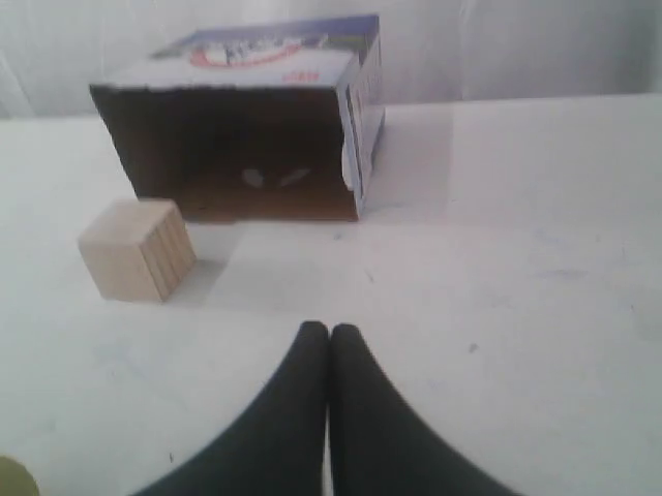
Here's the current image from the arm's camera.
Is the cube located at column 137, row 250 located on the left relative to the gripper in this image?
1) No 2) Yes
2)

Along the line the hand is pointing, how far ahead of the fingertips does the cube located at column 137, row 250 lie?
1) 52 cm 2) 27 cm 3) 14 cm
2)

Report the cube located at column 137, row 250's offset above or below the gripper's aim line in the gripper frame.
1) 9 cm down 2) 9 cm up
1)

